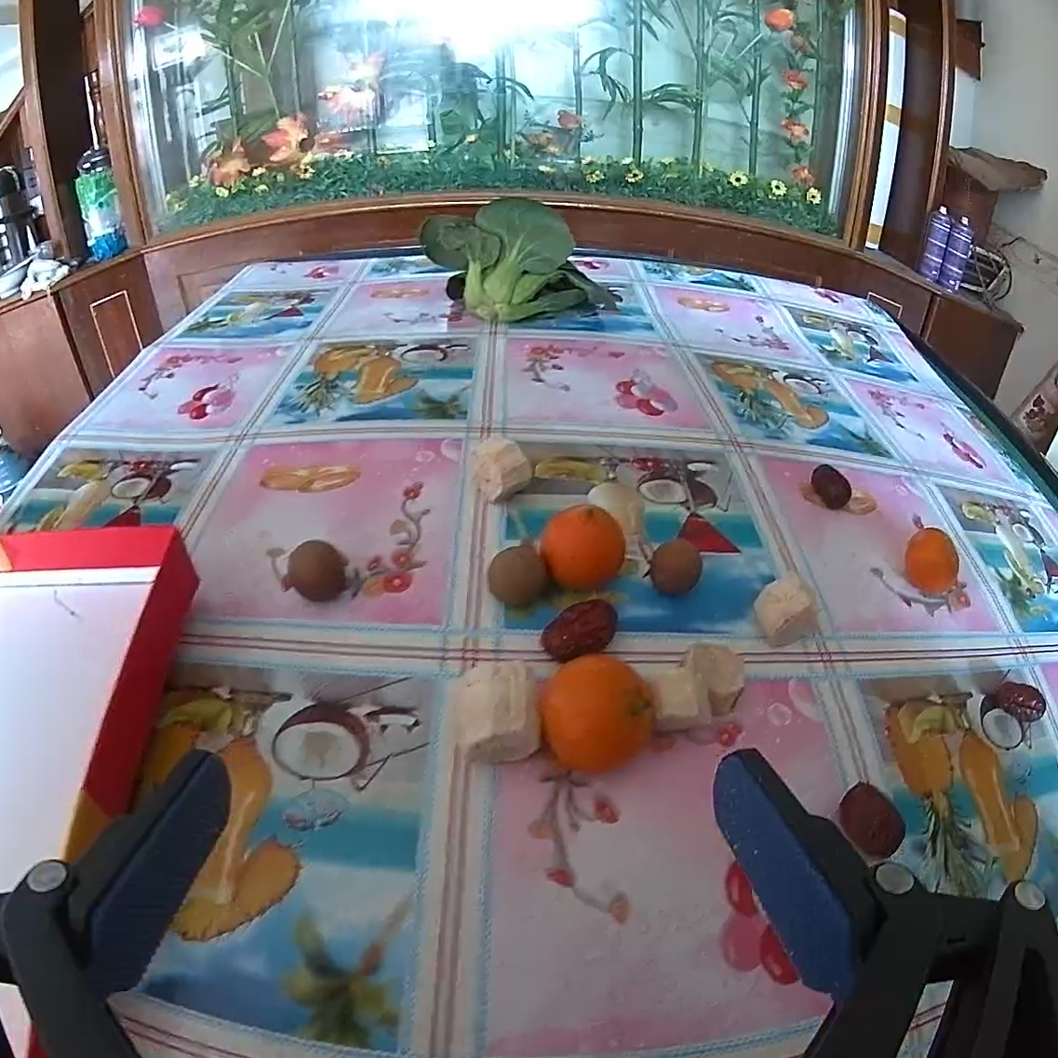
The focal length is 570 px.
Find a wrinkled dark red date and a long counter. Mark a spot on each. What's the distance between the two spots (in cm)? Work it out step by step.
Wrinkled dark red date: at (577, 629), depth ≈ 19.4 cm
Long counter: at (384, 957), depth ≈ 13.2 cm
Offset across the image ≈ 10.5 cm
Depth offset = 19.4 − 13.2 = 6.2 cm
Straight-line distance = √(offset across the image² + depth offset²) = √(10.5² + 6.2²) = 12.2 cm
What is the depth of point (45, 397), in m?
1.144
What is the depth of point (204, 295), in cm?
115.2
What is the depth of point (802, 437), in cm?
30.6
